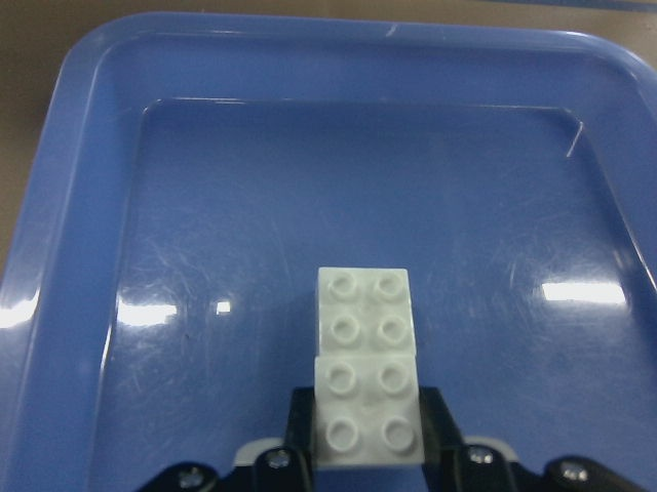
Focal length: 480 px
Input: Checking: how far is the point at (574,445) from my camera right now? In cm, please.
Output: ~16.6 cm
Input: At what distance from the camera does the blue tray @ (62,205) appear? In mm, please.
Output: ~158 mm
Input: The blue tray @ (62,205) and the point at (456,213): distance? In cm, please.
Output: ~15.3 cm
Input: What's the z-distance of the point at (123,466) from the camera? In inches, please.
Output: ~5.9 in
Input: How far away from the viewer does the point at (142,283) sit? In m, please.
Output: ~0.180 m
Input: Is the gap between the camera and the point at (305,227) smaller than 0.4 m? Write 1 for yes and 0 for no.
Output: 1
